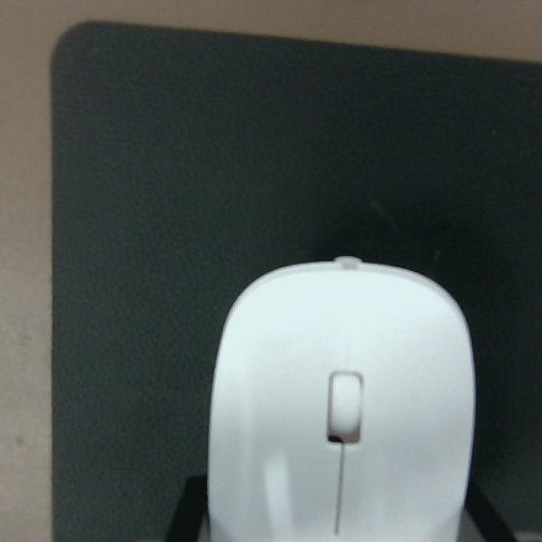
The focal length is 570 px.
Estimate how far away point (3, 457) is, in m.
0.169
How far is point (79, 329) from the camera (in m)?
0.160
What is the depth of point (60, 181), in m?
0.151
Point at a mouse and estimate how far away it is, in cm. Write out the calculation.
Pixel: (340, 419)
Edges: (210, 424), (473, 424)
Apparent size = 473 - 210 = 263 px
Real size ≈ 6.3 cm
Distance from the camera = focal length · real size / apparent size = 570 · 6.3 / 263 = 13.7 cm
